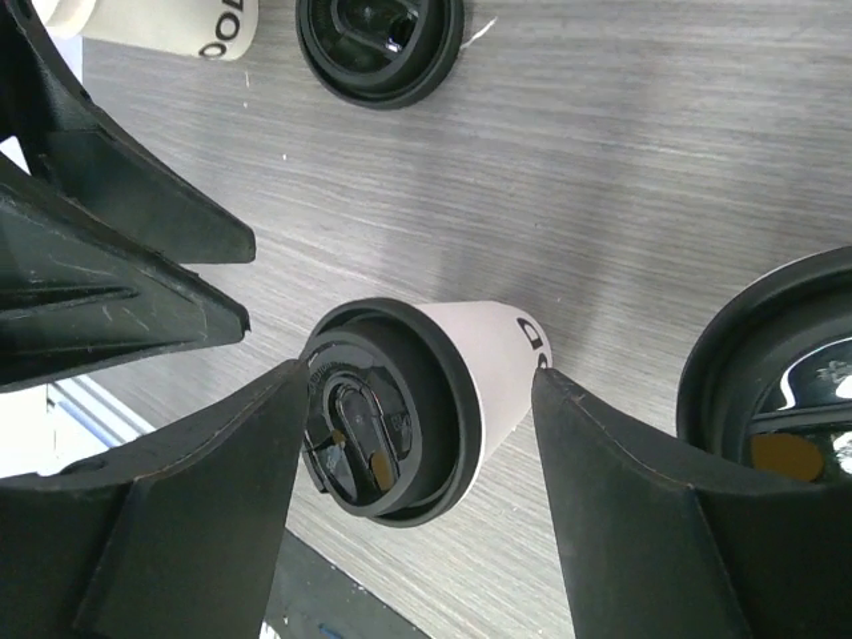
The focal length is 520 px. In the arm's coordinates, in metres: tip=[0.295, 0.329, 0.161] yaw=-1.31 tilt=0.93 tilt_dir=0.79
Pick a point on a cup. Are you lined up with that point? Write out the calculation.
Cup: pixel (421, 389)
Spot straight below the gripper: (580, 329)
Offset right in the picture ~ -0.015 m
Offset up in the picture ~ -0.009 m
Picture right, in the arm's axes = (cos(yaw), sin(yaw)) = (cos(-1.31), sin(-1.31)) = (0.258, -0.966)
Picture up, in the arm's axes = (-sin(yaw), cos(yaw)) = (0.966, 0.258)
Move = offset right * picture right + offset up * picture up = -0.015 * (0.258, -0.966) + (-0.009) * (0.966, 0.258) = (-0.013, 0.012) m
New position = tip + move = (0.295, 0.329) + (-0.013, 0.012) = (0.282, 0.341) m
Distance to move = sqrt((-0.013)**2 + 0.012**2) = 0.018 m
Lined up (within 0.02 m)? 0.018 < 0.02, so yes
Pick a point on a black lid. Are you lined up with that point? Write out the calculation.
Black lid: pixel (382, 53)
Spot straight below the gripper: (580, 329)
Offset right in the picture ~ -0.092 m
Offset up in the picture ~ 0.139 m
Picture right, in the arm's axes = (cos(yaw), sin(yaw)) = (cos(-1.31), sin(-1.31)) = (0.258, -0.966)
Picture up, in the arm's axes = (-sin(yaw), cos(yaw)) = (0.966, 0.258)
Move = offset right * picture right + offset up * picture up = -0.092 * (0.258, -0.966) + 0.139 * (0.966, 0.258) = (0.111, 0.125) m
New position = tip + move = (0.295, 0.329) + (0.111, 0.125) = (0.406, 0.454) m
Distance to move = sqrt(0.111**2 + 0.125**2) = 0.167 m
Lined up (within 0.02 m)? 0.167 >= 0.02, so no
